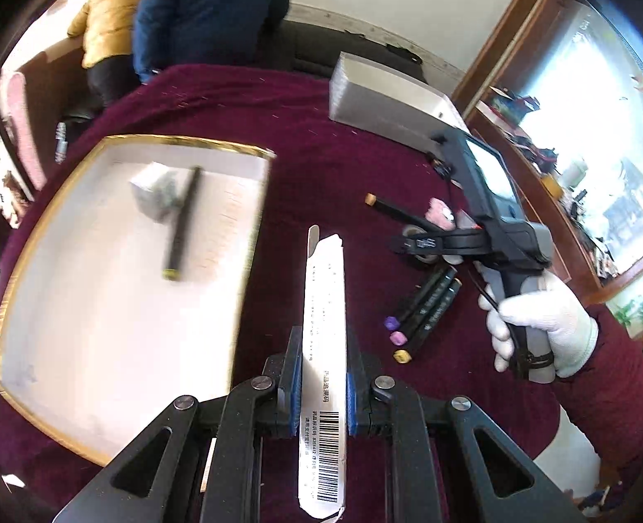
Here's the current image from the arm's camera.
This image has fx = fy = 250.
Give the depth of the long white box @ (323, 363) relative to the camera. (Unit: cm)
About 9.8 cm.
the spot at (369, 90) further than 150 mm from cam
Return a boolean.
True
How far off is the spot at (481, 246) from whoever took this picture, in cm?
About 15.4 cm.
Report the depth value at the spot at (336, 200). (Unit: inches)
About 12.7 in.
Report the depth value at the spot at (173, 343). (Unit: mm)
About 177 mm.
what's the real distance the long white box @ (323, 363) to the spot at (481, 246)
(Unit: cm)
About 13.7 cm.
